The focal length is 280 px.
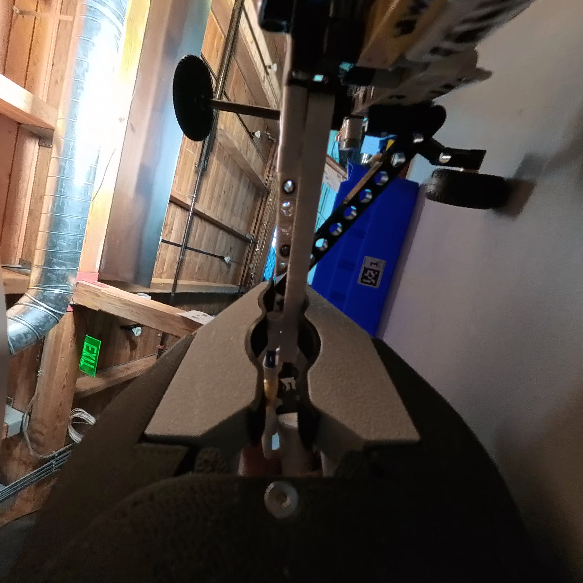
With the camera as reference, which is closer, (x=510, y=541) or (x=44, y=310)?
(x=510, y=541)

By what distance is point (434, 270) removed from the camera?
199mm

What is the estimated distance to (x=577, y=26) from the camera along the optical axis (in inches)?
4.48

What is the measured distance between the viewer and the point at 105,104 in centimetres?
194.7

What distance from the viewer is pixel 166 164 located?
2.440 meters

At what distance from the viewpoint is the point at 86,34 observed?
70.90 inches

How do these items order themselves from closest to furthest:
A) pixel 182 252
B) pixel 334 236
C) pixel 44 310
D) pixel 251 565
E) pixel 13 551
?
pixel 251 565
pixel 334 236
pixel 13 551
pixel 44 310
pixel 182 252

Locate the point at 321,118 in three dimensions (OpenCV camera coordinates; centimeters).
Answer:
(0.9, -5.1, 8.6)

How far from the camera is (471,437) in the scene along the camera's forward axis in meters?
0.064

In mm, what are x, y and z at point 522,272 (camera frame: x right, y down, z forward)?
(78, -6, 97)

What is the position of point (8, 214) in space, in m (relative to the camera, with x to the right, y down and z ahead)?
(-2.268, -0.609, 2.212)

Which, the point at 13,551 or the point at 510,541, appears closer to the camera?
the point at 510,541

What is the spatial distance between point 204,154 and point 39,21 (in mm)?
1785

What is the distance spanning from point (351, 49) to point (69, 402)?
3.379 meters

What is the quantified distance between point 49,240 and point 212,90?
57.34 inches

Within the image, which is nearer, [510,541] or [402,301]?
[510,541]

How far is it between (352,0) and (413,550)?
0.110 meters

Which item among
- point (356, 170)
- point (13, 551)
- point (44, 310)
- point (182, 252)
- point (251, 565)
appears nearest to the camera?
point (251, 565)

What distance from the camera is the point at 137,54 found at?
7.824ft

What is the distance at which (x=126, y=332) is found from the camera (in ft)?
12.549

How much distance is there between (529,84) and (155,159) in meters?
2.801

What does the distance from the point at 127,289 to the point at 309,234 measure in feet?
11.581

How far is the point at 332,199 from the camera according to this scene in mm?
2443
